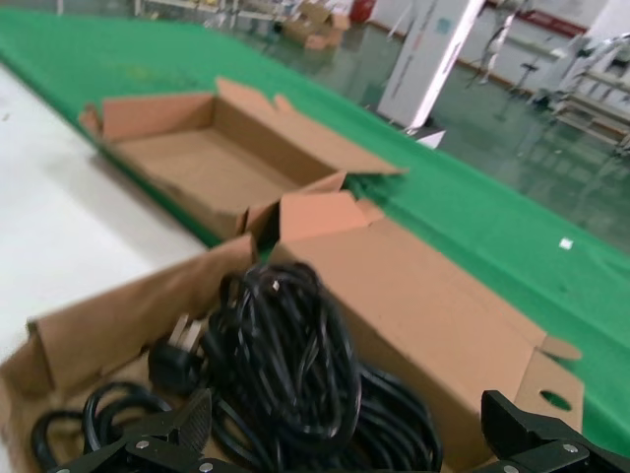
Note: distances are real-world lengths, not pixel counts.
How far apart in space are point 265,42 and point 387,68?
5.264 feet

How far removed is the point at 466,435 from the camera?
0.278 meters

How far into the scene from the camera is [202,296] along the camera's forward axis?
0.312 metres

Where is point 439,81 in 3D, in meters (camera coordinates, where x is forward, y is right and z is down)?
(2.418, 0.771, -0.992)

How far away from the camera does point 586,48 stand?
5.049 m

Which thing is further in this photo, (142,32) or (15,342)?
(142,32)

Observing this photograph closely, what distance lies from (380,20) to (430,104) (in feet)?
15.192

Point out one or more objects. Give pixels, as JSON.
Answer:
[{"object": "cords", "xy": [346, 434]}]

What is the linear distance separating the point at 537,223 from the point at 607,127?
5.918 metres

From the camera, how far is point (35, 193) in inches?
14.91

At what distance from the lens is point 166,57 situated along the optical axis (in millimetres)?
772

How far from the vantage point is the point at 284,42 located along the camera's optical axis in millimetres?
4515

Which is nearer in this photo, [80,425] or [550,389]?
[80,425]

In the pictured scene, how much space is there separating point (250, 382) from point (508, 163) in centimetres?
384.3

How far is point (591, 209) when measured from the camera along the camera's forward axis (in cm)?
323.9

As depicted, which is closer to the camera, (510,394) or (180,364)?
(180,364)

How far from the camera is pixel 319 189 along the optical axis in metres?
0.447

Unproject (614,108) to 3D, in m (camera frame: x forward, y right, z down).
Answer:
(5.044, 3.938, -1.717)
